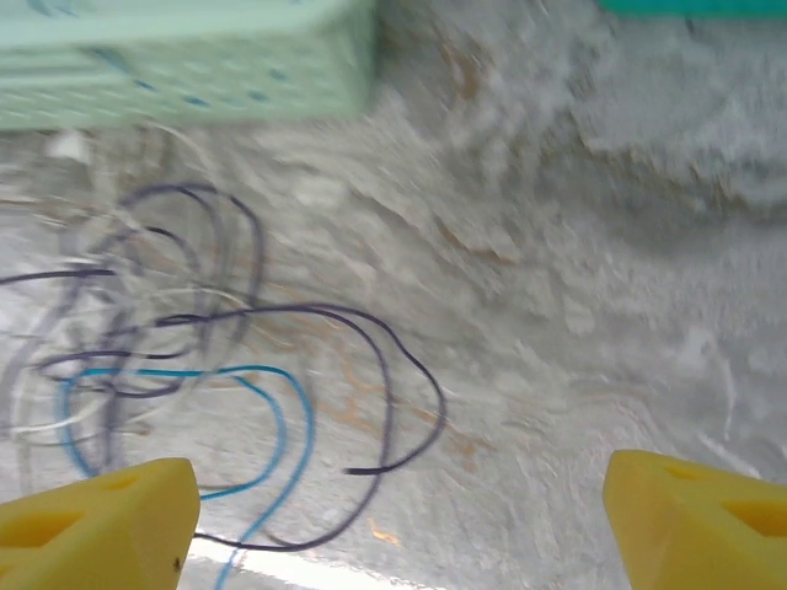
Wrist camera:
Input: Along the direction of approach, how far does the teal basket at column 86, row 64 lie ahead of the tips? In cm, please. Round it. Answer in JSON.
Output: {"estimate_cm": 12}
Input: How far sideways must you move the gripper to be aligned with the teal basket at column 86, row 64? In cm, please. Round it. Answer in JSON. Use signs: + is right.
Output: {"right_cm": -11}
